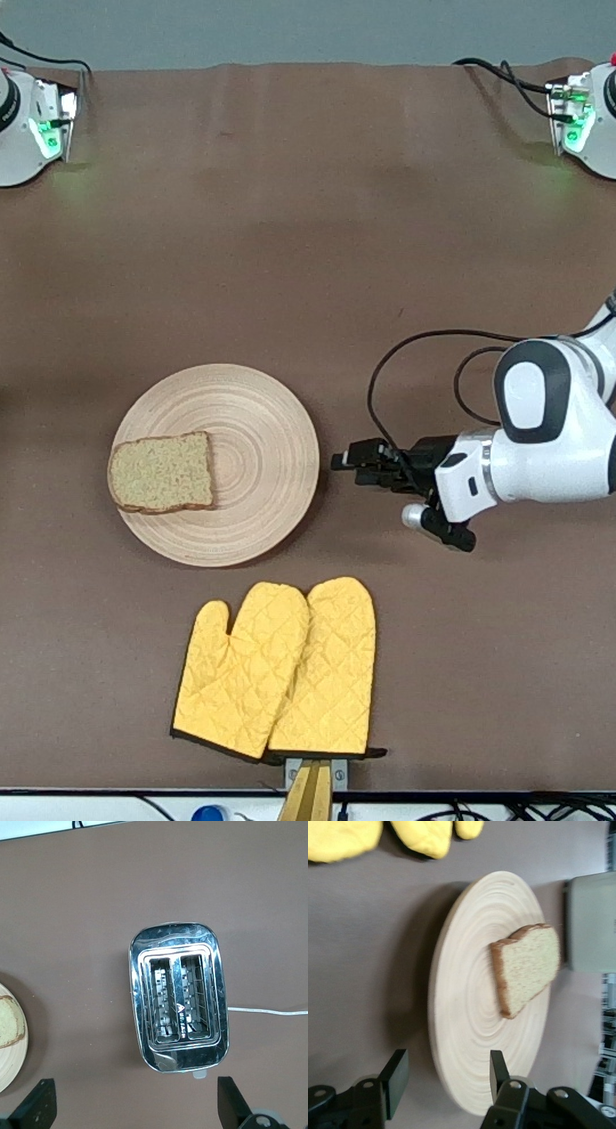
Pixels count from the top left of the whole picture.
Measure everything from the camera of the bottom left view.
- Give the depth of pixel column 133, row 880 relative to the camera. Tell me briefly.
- About 64.2 centimeters from the camera.
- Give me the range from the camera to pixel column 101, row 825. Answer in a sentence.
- The camera is 64.7 centimeters from pixel column 101, row 825.
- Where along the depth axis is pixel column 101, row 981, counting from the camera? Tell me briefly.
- Estimated at 63.4 centimeters.
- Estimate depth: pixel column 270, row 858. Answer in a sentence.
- Pixel column 270, row 858 sits about 64.3 centimeters away.
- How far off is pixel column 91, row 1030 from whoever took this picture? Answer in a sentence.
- It's about 63.0 centimeters away.
